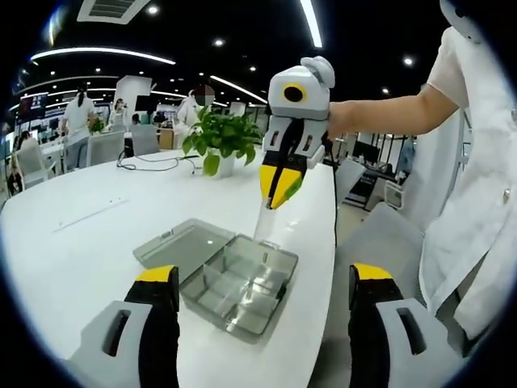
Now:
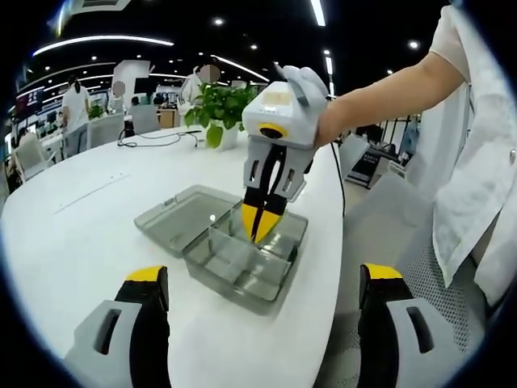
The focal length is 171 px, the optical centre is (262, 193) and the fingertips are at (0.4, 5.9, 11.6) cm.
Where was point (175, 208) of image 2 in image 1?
[172, 240]
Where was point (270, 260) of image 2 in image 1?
[260, 295]
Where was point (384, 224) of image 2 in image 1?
[374, 257]
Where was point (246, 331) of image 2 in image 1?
[236, 360]
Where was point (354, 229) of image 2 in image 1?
[345, 259]
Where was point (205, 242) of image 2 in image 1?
[200, 277]
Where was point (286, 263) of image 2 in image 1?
[274, 300]
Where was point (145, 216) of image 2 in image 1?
[144, 248]
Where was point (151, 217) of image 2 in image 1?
[149, 250]
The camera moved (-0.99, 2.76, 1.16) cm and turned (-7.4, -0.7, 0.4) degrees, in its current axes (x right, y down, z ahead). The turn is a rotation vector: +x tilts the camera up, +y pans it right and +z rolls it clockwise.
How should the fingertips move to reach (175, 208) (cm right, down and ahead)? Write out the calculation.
Same point in image 1: (172, 240)
Lens distortion: too large to triangulate
Depth by eye ≈ 27.0 cm
Right of the camera ≈ -15.1 cm
Down from the camera ≈ 2.6 cm
Offset = (right, down, depth) − fingertips = (-15.1, 2.6, 27.0) − (0.4, 5.9, 11.6) = (-15.5, -3.3, 15.4) cm
Is that point where the fingertips would close? no
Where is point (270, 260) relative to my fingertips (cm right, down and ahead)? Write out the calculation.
Same point in image 1: (260, 295)
Lens distortion: too large to triangulate
Depth by eye ≈ 18.7 cm
Right of the camera ≈ 0.9 cm
Down from the camera ≈ 7.9 cm
Offset = (right, down, depth) − fingertips = (0.9, 7.9, 18.7) − (0.4, 5.9, 11.6) = (0.5, 2.0, 7.1) cm
Is that point where the fingertips would close? no
